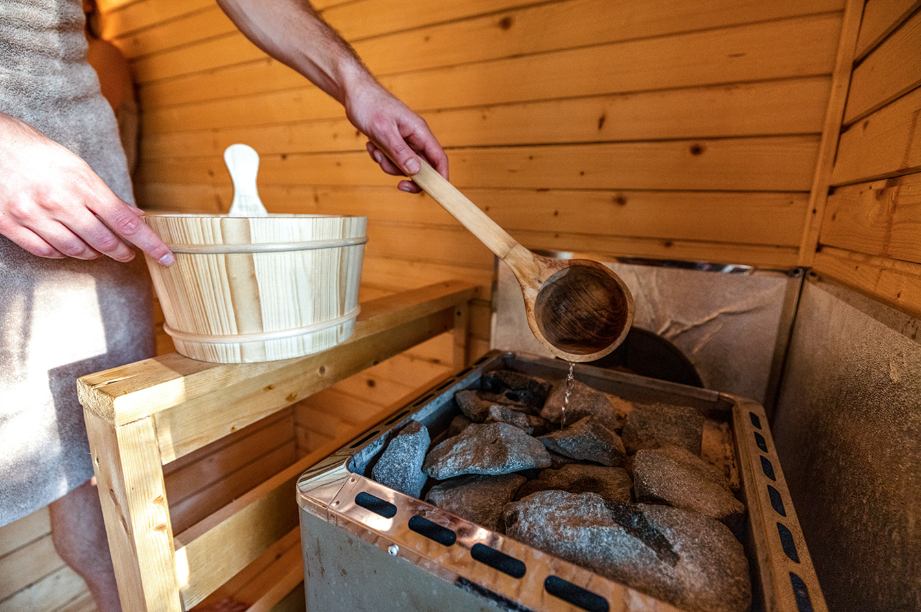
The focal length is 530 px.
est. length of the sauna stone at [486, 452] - 14 cm
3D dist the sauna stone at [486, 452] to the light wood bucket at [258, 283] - 32 cm
